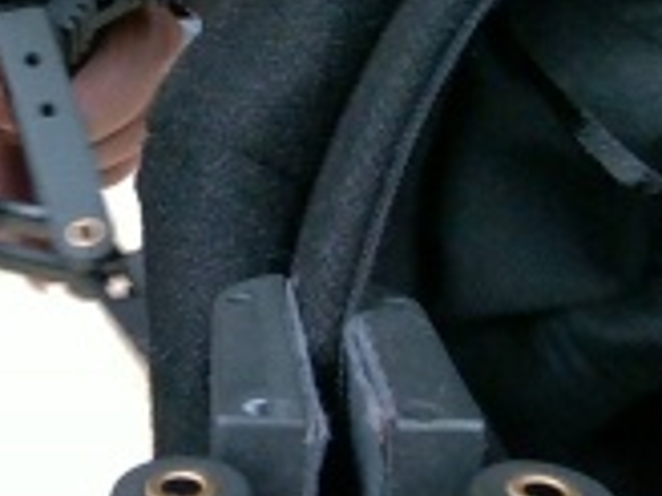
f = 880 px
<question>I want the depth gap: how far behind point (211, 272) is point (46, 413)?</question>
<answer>approximately 22 centimeters</answer>
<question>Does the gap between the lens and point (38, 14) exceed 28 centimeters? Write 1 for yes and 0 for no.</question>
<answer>0</answer>
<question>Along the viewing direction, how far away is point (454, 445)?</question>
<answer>approximately 7 centimeters</answer>
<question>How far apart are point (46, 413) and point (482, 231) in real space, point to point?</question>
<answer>approximately 23 centimeters</answer>
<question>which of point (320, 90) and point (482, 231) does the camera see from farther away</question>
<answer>point (482, 231)</answer>
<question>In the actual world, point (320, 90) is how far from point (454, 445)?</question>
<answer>approximately 4 centimeters</answer>
